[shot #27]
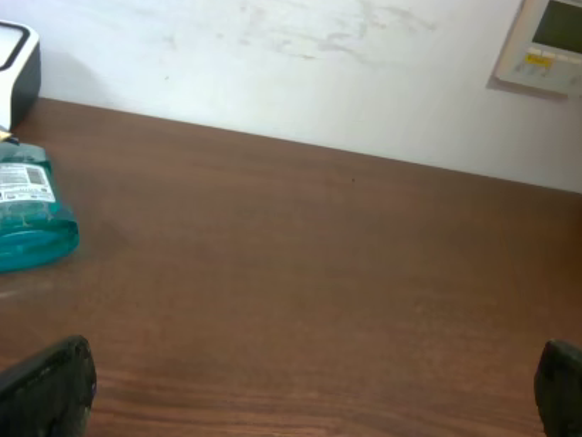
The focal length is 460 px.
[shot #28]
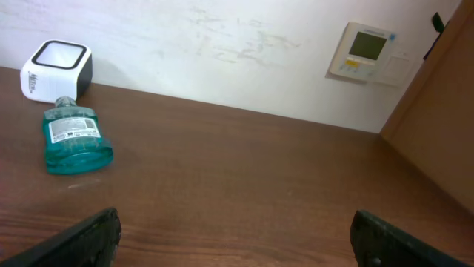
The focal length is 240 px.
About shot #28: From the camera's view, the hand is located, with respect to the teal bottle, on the right.
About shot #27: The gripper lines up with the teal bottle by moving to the left.
